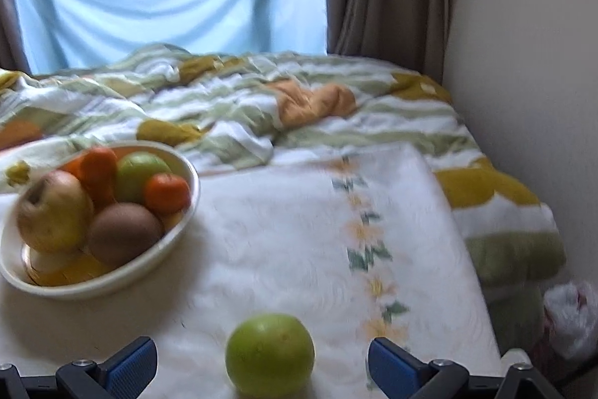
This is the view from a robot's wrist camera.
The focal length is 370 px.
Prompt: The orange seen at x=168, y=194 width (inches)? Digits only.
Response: 1.4

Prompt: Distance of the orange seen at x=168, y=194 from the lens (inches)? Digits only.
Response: 10.5

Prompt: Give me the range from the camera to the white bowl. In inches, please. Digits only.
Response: 10.3

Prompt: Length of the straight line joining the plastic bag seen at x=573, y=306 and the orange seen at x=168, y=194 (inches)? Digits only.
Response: 28.1

